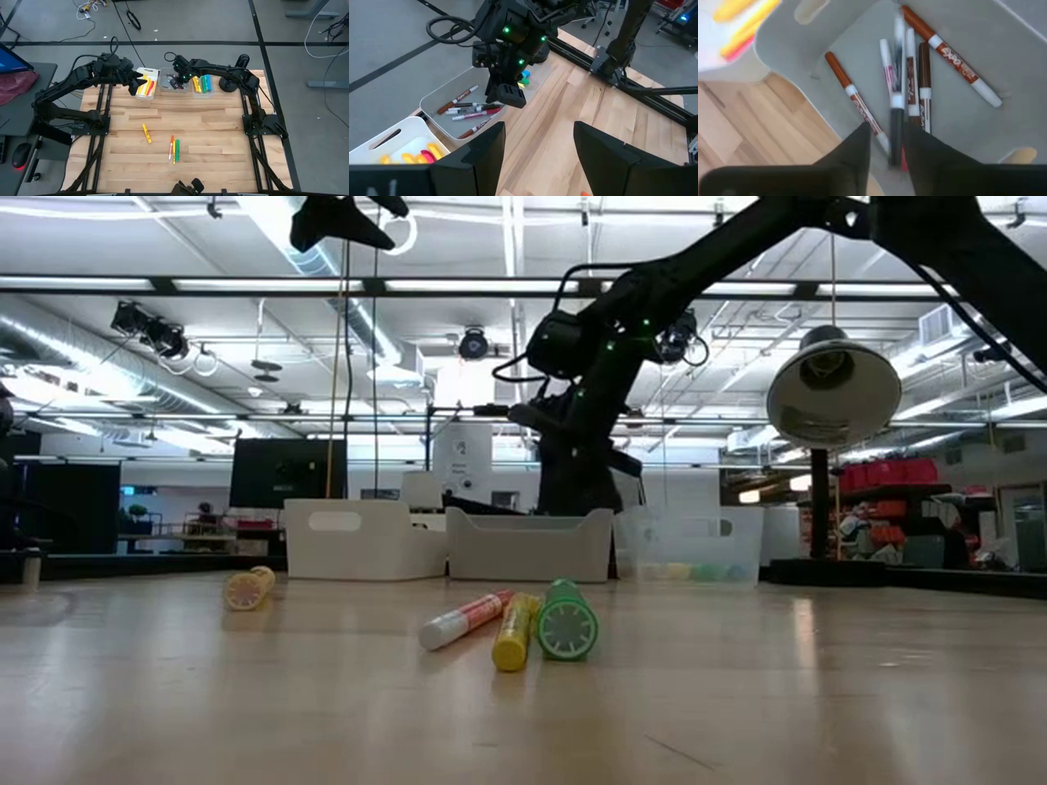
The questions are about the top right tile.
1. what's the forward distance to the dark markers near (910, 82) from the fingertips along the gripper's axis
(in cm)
7.6
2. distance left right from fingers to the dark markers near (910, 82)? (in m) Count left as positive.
-0.029
